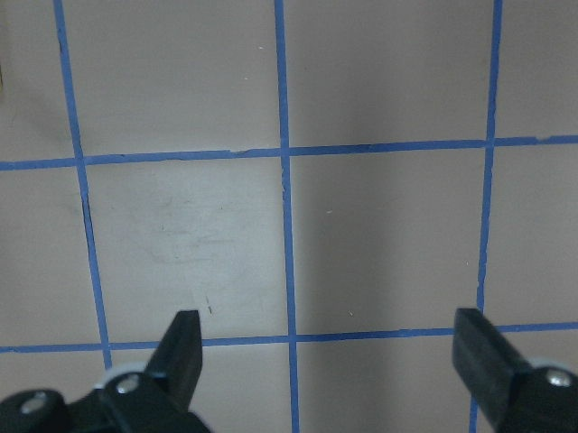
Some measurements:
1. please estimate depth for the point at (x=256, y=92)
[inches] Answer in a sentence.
The estimated depth of the point at (x=256, y=92) from the camera is 18.7 in.
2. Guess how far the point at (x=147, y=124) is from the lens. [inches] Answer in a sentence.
The point at (x=147, y=124) has a depth from the camera of 19.0 in.
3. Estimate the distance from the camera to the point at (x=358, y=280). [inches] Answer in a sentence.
The range from the camera to the point at (x=358, y=280) is 20.6 in.
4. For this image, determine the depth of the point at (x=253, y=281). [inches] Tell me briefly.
The depth of the point at (x=253, y=281) is 20.6 in.
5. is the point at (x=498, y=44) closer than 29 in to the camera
yes
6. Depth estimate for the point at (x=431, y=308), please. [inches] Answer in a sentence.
The image puts the point at (x=431, y=308) at a depth of 21.0 in.
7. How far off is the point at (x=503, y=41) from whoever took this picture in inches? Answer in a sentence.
The image puts the point at (x=503, y=41) at a depth of 18.4 in.
